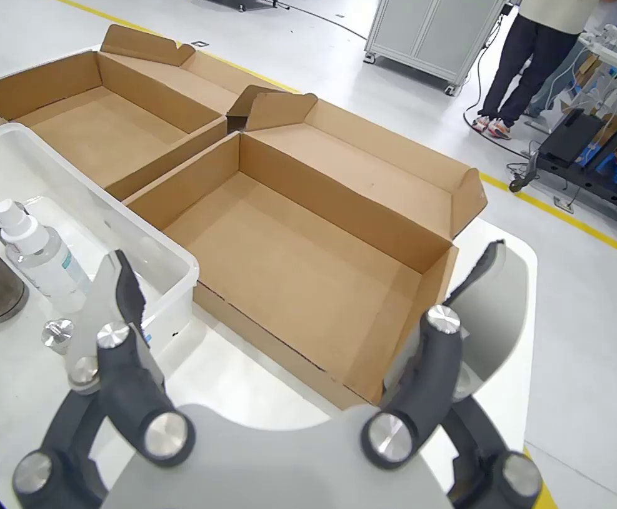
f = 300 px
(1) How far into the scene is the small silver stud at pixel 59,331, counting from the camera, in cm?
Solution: The depth is 24 cm.
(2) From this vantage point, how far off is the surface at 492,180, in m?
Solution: Depth: 1.61 m.
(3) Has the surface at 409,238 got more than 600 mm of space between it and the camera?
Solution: no
